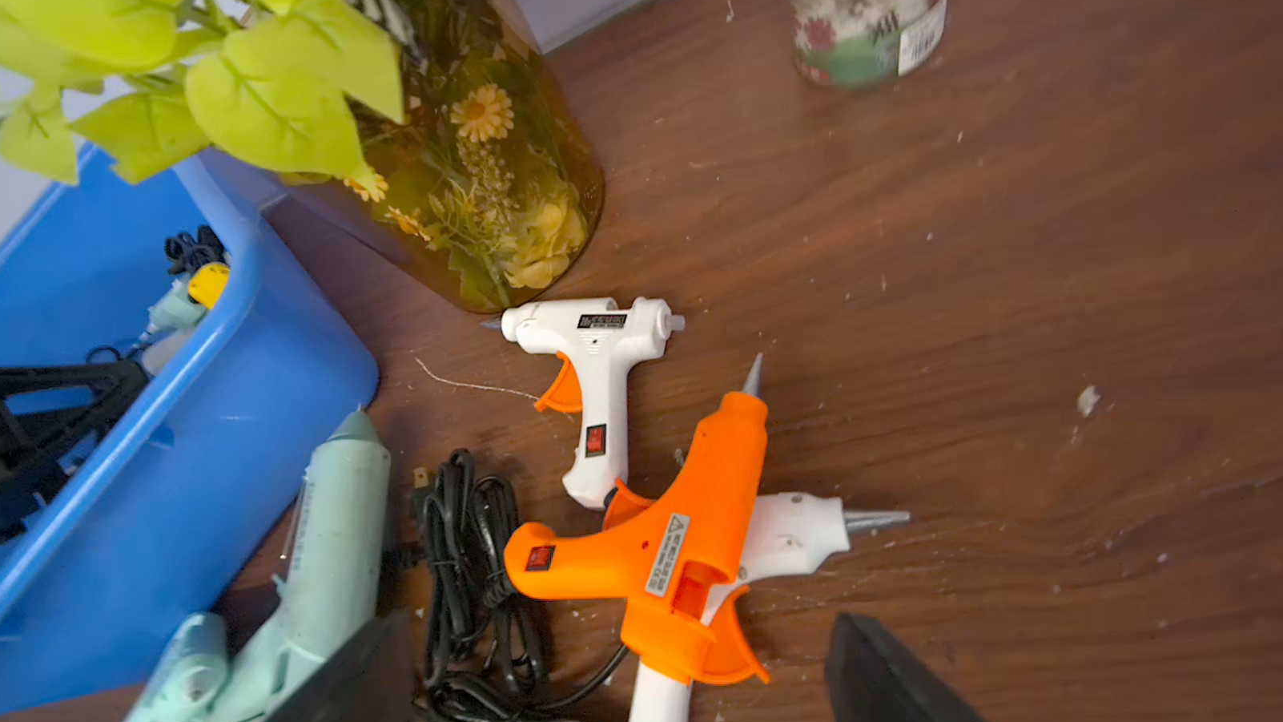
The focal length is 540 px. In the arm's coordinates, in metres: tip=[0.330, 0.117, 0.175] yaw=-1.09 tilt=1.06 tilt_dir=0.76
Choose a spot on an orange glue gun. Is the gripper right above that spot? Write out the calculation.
Orange glue gun: pixel (685, 526)
Going straight down, the gripper lands at: (787, 675)
Offset right in the picture ≈ -0.020 m
Offset up in the picture ≈ 0.044 m
Picture right, in the arm's axes = (cos(yaw), sin(yaw)) = (cos(-1.09), sin(-1.09)) = (0.462, -0.887)
Picture up, in the arm's axes = (-sin(yaw), cos(yaw)) = (0.887, 0.462)
Move = offset right * picture right + offset up * picture up = -0.020 * (0.462, -0.887) + 0.044 * (0.887, 0.462) = (0.030, 0.038) m
New position = tip + move = (0.330, 0.117) + (0.030, 0.038) = (0.360, 0.155) m
Distance to move = sqrt(0.030^2 + 0.038^2) = 0.048 m
Lined up (within 0.02 m)? 0.048 >= 0.02, so no
